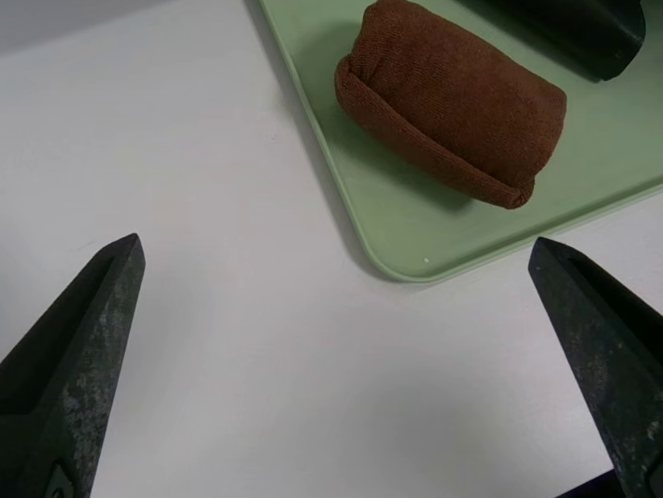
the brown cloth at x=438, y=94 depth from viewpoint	10.3 inches
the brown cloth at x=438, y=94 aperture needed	2.8 inches
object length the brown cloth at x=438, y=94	4.4 inches
